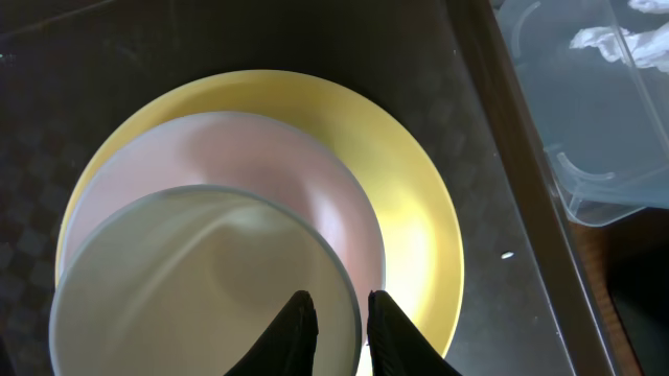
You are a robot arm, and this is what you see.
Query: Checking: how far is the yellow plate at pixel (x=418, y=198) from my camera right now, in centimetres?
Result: 16.6cm
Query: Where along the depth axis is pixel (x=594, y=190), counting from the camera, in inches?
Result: 6.8in
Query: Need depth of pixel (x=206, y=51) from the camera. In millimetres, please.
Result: 176mm
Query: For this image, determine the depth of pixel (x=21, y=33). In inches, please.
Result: 6.8in
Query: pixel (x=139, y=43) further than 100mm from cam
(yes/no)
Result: yes
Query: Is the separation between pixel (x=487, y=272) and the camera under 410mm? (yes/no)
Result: yes
